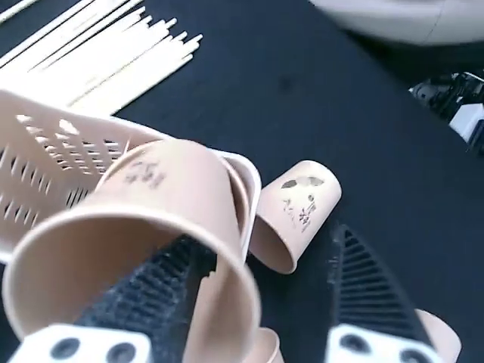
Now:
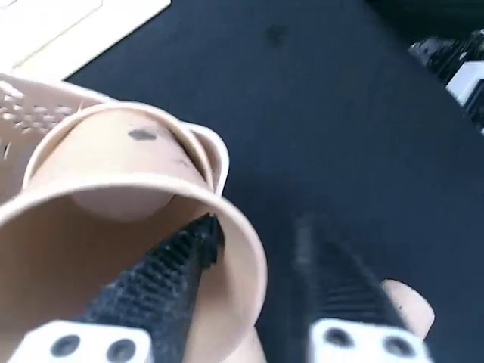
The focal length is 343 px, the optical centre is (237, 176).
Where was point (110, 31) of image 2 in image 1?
[145, 80]
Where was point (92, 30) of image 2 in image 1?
[129, 79]
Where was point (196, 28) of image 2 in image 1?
[220, 74]
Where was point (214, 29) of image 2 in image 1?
[236, 74]
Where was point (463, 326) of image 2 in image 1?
out of view
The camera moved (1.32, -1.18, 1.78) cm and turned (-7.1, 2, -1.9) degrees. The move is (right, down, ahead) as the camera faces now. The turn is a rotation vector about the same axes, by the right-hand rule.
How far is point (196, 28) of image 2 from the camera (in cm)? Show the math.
In image 1: (220, 74)
Lens distortion: small
With the camera's turn undone = (220, 74) rotated by (7.1, -2, 1.9) degrees = (211, 25)
Shift in x = 211 − 196 = 15 px
Pixels from centre = 211 − 237 = -26 px
Depth = (focal length × move right − pixels from centre × move ahead) ÷ shift = (343 × 1.32 − (-26) × 1.78) ÷ 15 = (452.76 − (-46.28)) ÷ 15 = 499.04 ÷ 15 = 33.3 cm
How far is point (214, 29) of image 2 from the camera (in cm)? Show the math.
In image 1: (236, 74)
Lens distortion: small
With the camera's turn undone = (236, 74) rotated by (7.1, -2, 1.9) degrees = (228, 25)
Shift in x = 228 − 214 = 14 px
Pixels from centre = 228 − 237 = -9 px
Depth = (focal length × move right − pixels from centre × move ahead) ÷ shift = (343 × 1.32 − (-9) × 1.78) ÷ 14 = (452.76 − (-16.02)) ÷ 14 = 468.78 ÷ 14 = 33.5 cm
